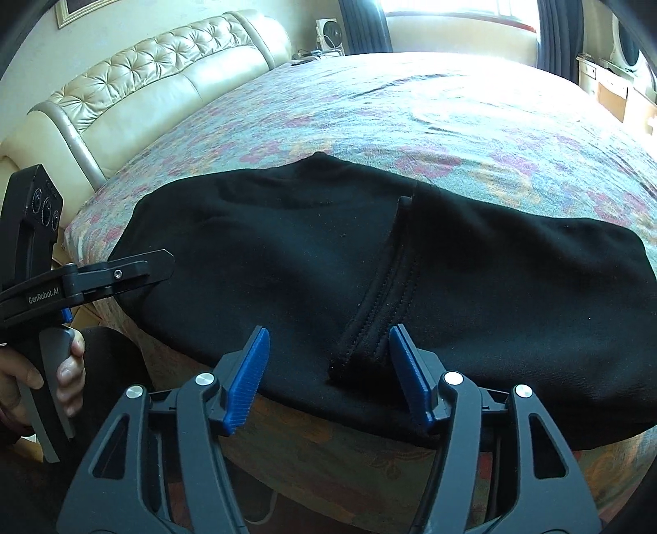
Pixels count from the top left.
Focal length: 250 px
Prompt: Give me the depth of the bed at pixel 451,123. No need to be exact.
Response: ~0.33 meters

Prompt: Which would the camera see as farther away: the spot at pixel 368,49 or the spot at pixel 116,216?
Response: the spot at pixel 368,49

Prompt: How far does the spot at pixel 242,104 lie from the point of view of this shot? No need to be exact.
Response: ~0.74 meters

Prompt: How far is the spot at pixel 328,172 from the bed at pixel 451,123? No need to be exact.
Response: ~0.25 meters

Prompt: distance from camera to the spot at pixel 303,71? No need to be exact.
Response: ~1.01 meters

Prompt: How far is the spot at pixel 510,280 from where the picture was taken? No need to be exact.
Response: ~0.13 meters

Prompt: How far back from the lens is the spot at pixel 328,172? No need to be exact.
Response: ~0.26 meters

